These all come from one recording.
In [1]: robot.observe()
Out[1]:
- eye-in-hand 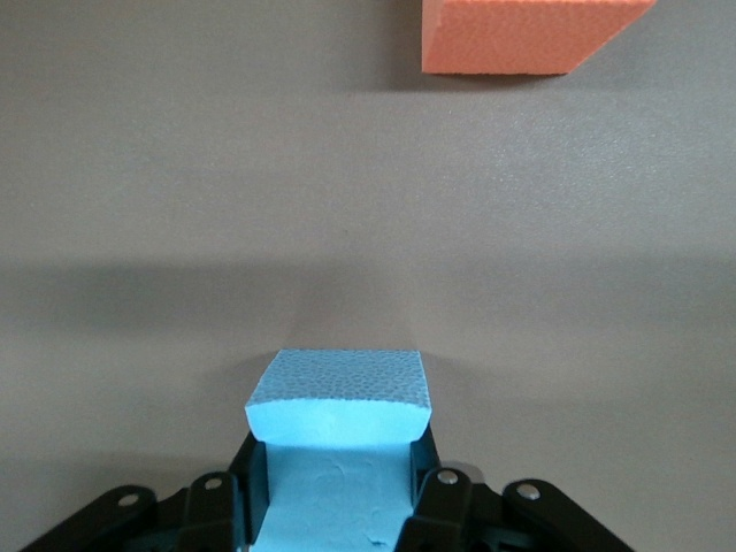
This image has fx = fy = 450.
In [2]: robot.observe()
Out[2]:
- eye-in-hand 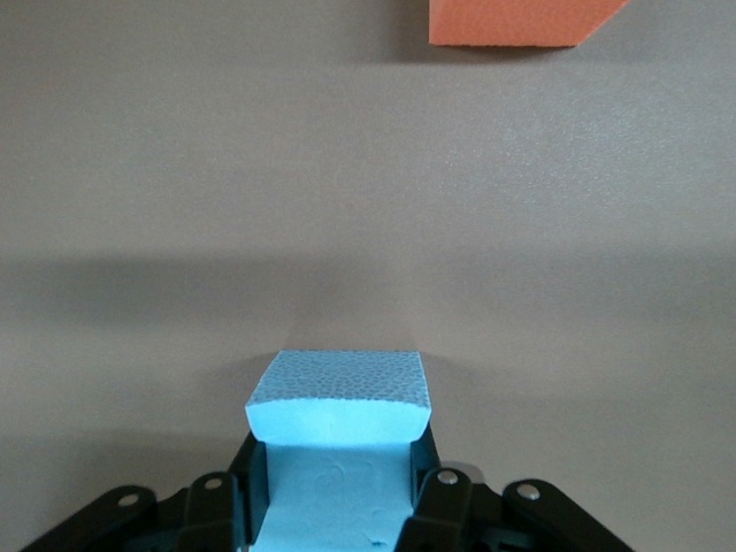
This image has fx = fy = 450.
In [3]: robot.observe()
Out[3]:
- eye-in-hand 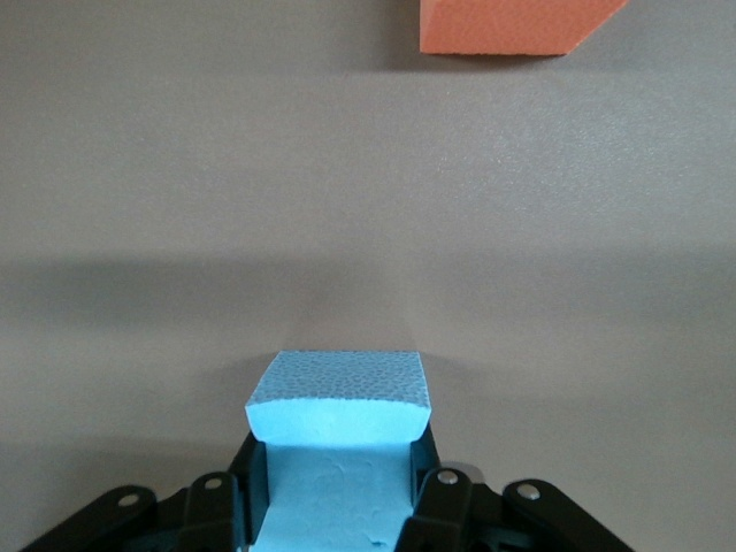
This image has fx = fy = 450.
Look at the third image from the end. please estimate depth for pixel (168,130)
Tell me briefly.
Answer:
Close to 183 millimetres.
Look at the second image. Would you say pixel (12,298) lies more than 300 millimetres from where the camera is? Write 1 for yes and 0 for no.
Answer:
0
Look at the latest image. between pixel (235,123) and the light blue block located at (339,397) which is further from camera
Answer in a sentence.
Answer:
Pixel (235,123) sits farther back.
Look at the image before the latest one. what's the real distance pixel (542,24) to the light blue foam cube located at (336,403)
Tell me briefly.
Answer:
Roughly 146 millimetres.
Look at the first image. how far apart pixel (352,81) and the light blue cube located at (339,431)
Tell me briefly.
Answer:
Somewhere around 134 millimetres.
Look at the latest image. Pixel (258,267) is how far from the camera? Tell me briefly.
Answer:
About 189 millimetres from the camera.
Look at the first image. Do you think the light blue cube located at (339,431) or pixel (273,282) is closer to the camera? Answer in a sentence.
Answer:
The closer one is the light blue cube located at (339,431).
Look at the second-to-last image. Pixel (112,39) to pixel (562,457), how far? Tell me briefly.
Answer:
Estimated: 261 millimetres.
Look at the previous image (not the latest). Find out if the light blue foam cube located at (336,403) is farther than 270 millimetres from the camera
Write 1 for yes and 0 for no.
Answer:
0
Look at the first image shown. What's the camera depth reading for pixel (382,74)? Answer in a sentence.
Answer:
The depth is 179 millimetres.
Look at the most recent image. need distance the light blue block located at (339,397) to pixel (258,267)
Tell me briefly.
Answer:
Estimated: 77 millimetres.
